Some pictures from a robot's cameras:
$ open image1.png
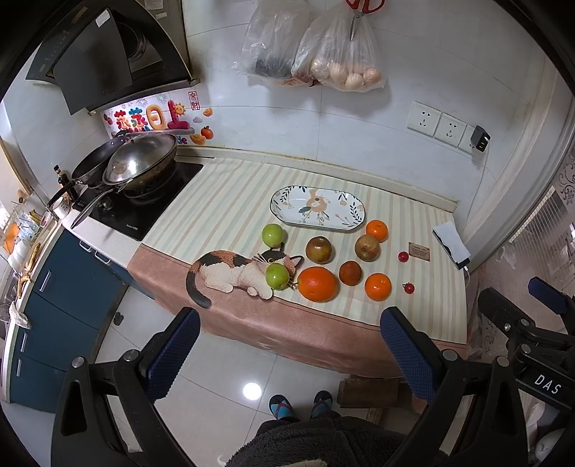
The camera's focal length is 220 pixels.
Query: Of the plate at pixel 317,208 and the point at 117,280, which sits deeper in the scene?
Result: point at 117,280
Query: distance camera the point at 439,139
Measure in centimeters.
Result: 49.9
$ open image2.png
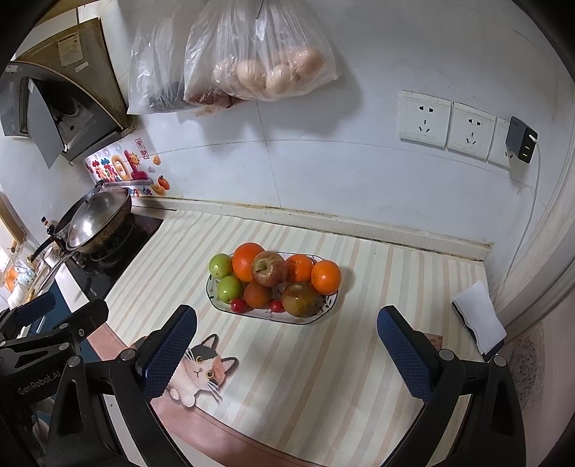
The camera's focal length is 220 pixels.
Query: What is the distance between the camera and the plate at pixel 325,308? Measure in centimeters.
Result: 38.9
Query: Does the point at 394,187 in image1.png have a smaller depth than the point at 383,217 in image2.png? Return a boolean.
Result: False
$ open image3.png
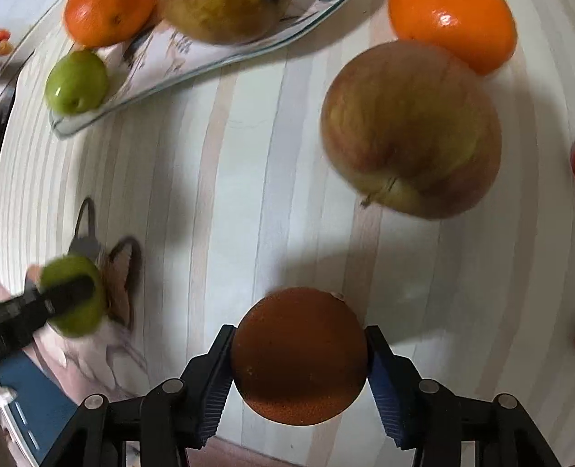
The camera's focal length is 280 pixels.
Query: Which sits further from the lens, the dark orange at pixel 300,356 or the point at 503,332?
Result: point at 503,332
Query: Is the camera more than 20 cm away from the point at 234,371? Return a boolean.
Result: False
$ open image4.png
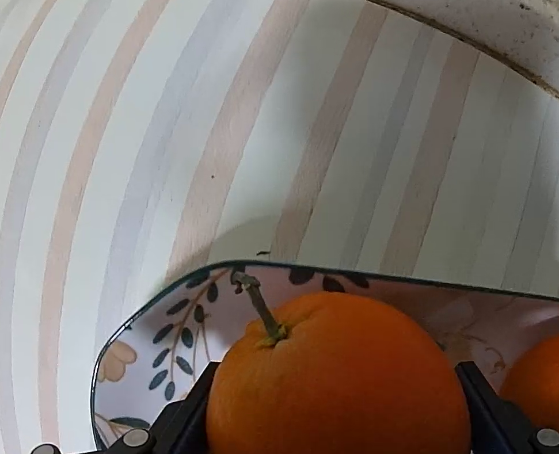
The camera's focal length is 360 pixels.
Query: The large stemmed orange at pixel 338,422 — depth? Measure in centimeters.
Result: 6.7
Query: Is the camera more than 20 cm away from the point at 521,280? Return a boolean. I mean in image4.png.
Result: False
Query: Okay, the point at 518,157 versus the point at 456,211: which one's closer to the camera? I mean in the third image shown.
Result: point at 456,211
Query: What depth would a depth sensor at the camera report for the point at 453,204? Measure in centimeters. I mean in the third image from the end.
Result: 35.7
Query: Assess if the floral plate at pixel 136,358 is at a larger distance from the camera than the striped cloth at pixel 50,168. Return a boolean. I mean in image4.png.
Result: False
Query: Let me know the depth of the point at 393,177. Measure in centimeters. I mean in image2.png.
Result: 38.2
